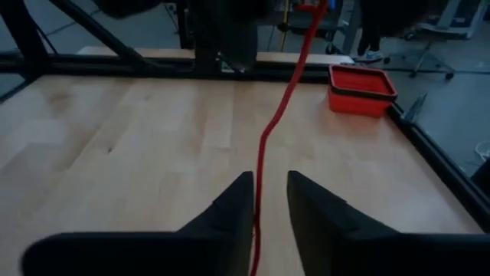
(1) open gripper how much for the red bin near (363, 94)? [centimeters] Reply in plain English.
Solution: Width-wise, the red bin near (363, 94) comes in at 11.5 cm.
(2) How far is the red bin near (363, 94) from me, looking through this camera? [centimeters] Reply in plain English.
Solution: From the viewpoint of this photo, the red bin near (363, 94) is 43.1 cm away.
